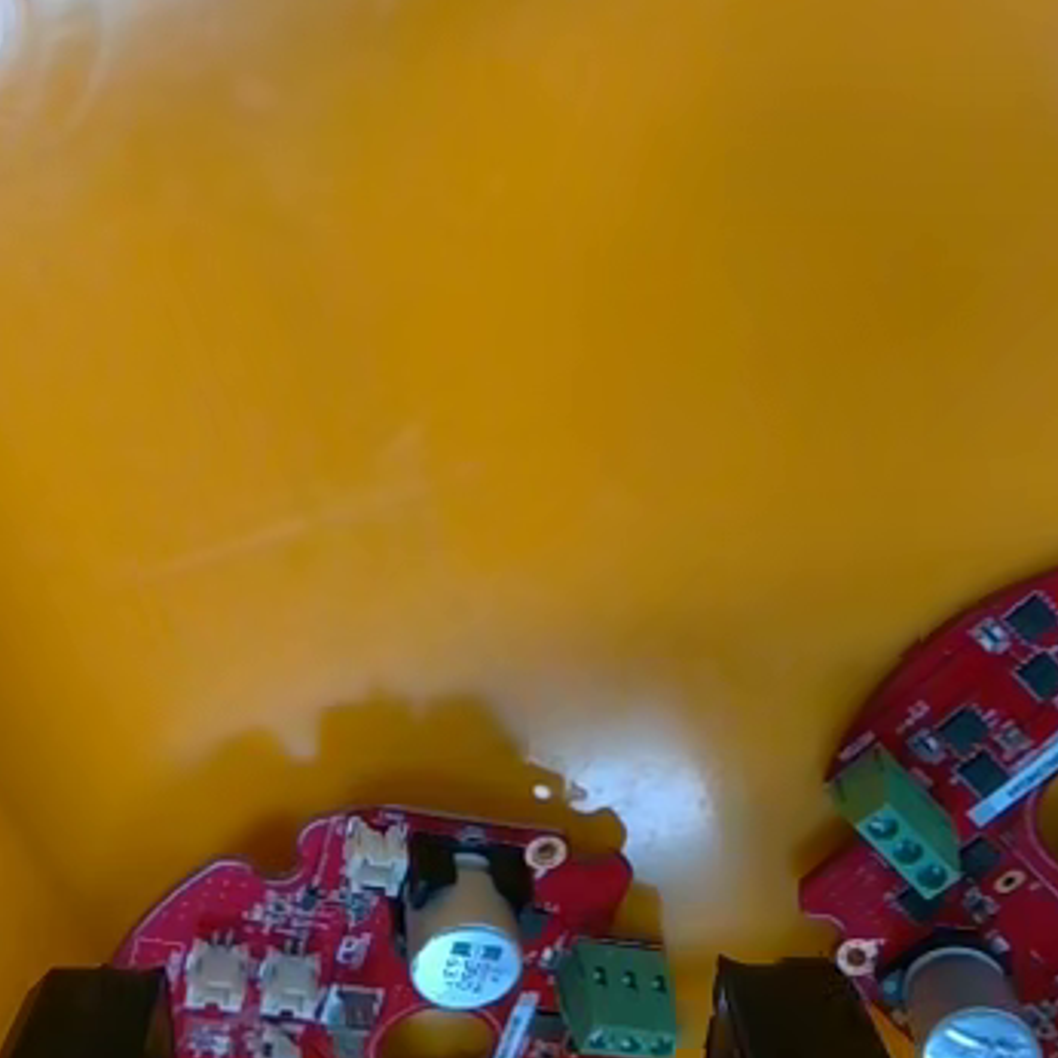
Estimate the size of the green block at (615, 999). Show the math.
Physical size ≈ 1.7 cm
Edge pixels: (561, 999), (671, 999)
Size in the image = 671 - 561 = 110 px
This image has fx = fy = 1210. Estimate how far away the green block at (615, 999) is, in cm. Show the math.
Depth = focal length * physical size / size in the image = 1210 * 1.7 / 110 = 18.7 cm
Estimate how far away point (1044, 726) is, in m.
0.173
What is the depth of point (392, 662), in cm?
17.7
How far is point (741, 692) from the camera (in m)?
0.177
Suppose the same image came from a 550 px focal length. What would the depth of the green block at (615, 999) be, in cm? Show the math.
Depth = focal length * physical size / size in the image = 550 * 1.7 / 110 = 8.5 cm
